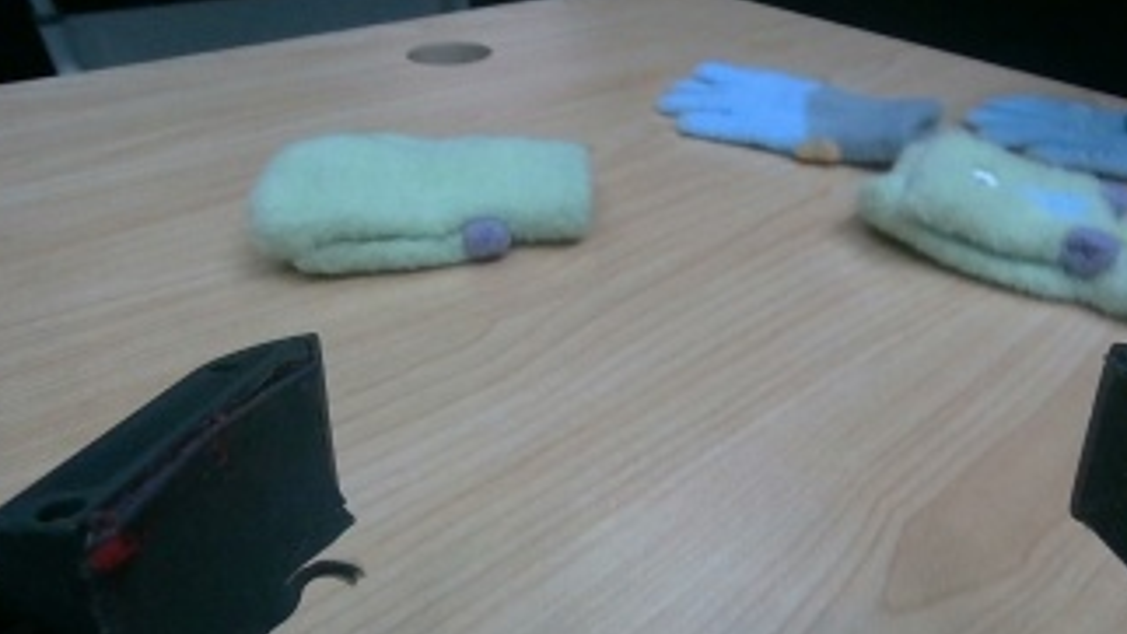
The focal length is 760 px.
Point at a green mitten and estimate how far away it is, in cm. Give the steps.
Location: (372, 204)
Edges: (253, 203), (589, 203)
Span in the image = 589 - 253 = 336 px
Real span ≈ 10.6 cm
Distance = focal length · real span / span in the image = 760 · 10.6 / 336 = 24.0 cm
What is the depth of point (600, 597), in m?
0.150
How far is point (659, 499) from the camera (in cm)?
17.1
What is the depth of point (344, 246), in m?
0.240
